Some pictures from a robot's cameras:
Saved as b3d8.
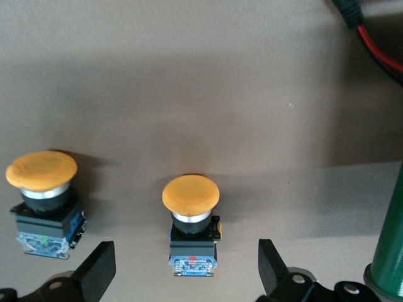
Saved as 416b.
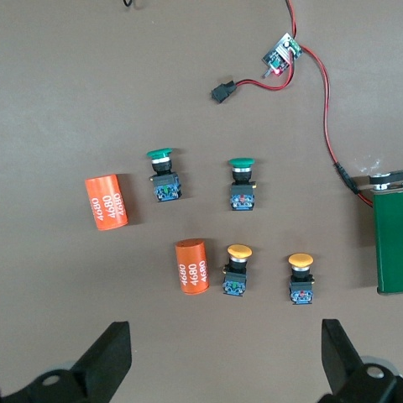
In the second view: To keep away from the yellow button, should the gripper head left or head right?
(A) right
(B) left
B

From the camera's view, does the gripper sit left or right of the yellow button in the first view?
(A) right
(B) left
A

